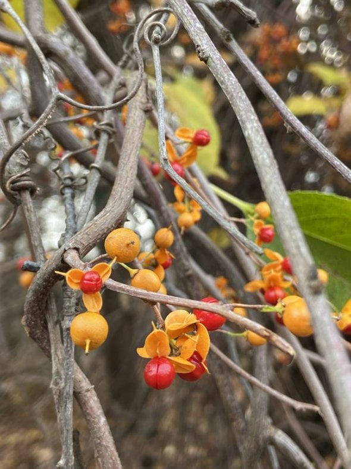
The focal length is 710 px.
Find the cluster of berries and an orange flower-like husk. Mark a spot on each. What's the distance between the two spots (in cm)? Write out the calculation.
Cluster of berries: at (94, 281), depth ≈ 13.7 cm
Orange flower-like husk: at (155, 345), depth ≈ 14.8 cm
Offset across the image ≈ 1.8 cm
Depth offset = 14.8 - 13.7 = 1.1 cm
Total distance = √(offset across the image² + depth offset²) = √(1.8² + 1.1²) = 2.1 cm
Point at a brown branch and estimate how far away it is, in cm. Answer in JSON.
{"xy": [262, 385], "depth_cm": 18.3}
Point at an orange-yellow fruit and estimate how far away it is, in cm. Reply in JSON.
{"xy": [297, 317], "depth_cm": 15.6}
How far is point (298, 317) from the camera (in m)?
0.16
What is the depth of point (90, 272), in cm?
13.7
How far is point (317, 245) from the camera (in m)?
0.23
